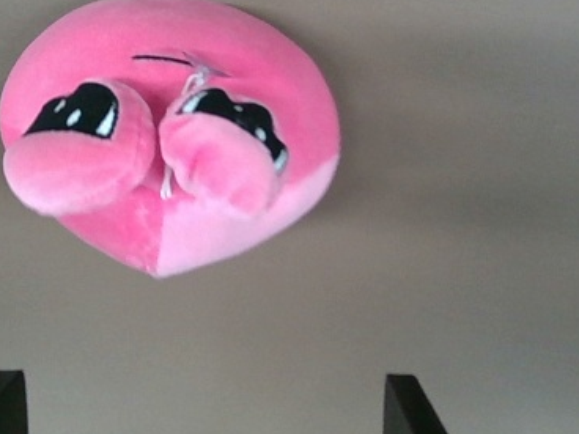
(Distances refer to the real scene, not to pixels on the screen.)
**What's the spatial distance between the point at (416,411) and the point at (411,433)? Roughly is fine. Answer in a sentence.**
The segment joining the point at (416,411) and the point at (411,433) has a length of 6 millimeters.

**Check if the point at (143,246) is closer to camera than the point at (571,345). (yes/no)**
Yes.

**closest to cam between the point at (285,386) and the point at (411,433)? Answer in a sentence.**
Looking at the point at (285,386) and the point at (411,433), what sits nearer the lens is the point at (411,433).

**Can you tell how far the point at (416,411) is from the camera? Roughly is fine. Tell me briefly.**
The depth of the point at (416,411) is 132 millimeters.

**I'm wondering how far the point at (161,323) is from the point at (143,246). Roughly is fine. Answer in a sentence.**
The estimated distance from the point at (161,323) to the point at (143,246) is 206 millimeters.

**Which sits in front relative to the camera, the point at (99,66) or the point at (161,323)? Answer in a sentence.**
When the point at (99,66) and the point at (161,323) are compared by distance to the camera, the closer is the point at (99,66).

